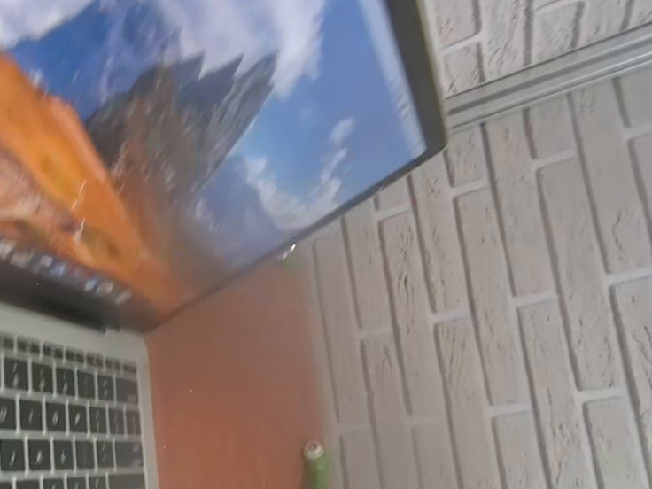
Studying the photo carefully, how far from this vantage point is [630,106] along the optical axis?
2.790 ft

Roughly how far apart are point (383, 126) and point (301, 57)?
7.7 cm

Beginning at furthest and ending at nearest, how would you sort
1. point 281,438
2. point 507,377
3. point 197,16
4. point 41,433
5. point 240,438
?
1. point 507,377
2. point 281,438
3. point 240,438
4. point 41,433
5. point 197,16

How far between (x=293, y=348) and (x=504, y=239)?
0.942 feet

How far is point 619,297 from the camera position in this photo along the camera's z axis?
79.5 cm

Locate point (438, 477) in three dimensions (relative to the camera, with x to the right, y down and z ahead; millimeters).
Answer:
(136, 275, 787)

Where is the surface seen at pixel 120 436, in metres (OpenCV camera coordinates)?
(-0.122, 0.108, 0.337)

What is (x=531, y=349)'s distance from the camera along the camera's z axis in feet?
2.625

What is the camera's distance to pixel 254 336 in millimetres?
616

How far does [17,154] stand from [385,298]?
0.692m

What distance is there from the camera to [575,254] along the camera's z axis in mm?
818

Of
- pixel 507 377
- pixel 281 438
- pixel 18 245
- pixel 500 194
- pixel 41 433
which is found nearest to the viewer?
pixel 18 245

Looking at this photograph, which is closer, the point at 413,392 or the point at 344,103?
the point at 344,103

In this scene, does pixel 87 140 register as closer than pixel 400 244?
Yes

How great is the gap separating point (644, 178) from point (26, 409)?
0.749 meters

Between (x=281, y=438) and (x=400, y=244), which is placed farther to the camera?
(x=400, y=244)

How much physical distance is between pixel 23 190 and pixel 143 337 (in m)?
0.191

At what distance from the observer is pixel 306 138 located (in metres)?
0.287

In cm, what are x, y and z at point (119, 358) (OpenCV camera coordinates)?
(-12.7, 6.4, 35.3)

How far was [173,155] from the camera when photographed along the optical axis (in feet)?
0.818

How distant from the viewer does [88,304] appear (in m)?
0.315

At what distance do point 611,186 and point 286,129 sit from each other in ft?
2.107

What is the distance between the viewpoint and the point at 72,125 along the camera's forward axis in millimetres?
206
